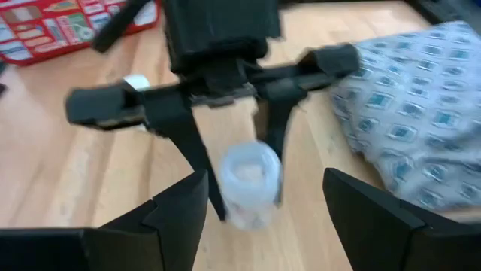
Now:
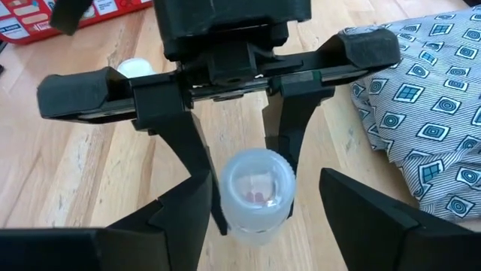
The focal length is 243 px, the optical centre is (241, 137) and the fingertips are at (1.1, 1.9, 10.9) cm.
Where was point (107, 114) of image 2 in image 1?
[119, 120]
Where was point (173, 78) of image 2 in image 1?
[176, 88]
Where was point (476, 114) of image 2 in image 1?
[436, 117]
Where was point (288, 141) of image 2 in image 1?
[275, 138]
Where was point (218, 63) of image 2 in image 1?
[214, 74]
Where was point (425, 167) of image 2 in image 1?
[398, 165]
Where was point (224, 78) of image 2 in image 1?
[219, 86]
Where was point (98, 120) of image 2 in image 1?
[109, 126]
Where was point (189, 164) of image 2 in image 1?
[192, 160]
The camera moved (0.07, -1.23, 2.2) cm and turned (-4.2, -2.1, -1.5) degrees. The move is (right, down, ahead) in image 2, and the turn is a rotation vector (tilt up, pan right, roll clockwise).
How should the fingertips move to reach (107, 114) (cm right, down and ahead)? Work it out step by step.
Same point in image 1: (119, 120)
Lens distortion: small
With the camera's turn undone = (119, 120) rotated by (4.2, 2.1, 1.5) degrees = (130, 99)
Shift in x = 130 - 107 = 23 px
Pixels from centre = 130 - 241 = -111 px
Depth = (focal length × move right - pixels from centre × move ahead) / shift = (243 × 0.07 - (-111) × 2.2) / 23 = (17.01 - (-244.2)) / 23 = 261.21 / 23 = 11.4 cm
Right of the camera = (x - centre x) × depth / focal length = (107 - 241) × 11.4 / 243 = -6.3 cm
Down from the camera = (y - centre y) × depth / focal length = (114 - 137) × 11.4 / 243 = -1.1 cm
From the fingertips = (right, down, depth) - fingertips = (-6.3, -1.1, 11.4) - (1.1, 1.9, 10.9) = (-7.4, -3.0, 0.5) cm
Would the fingertips close on that exact spot? no
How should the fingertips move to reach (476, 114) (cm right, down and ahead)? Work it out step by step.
Same point in image 1: (436, 117)
Lens distortion: small
With the camera's turn undone = (436, 117) rotated by (4.2, 2.1, 1.5) degrees = (454, 103)
Shift in x = 454 - 476 = -22 px
Pixels from centre = 454 - 241 = 213 px
Depth = (focal length × move right - pixels from centre × move ahead) / shift = (243 × 0.07 - 213 × 2.2) / (-22) = (17.01 - 468.6) / (-22) = -451.59 / (-22) = 20.5 cm
Right of the camera ≈ 20.1 cm
Down from the camera ≈ -1.9 cm
From the fingertips = (right, down, depth) - fingertips = (20.1, -1.9, 20.5) - (1.1, 1.9, 10.9) = (19.0, -3.8, 9.6) cm
Would the fingertips close on that exact spot? no
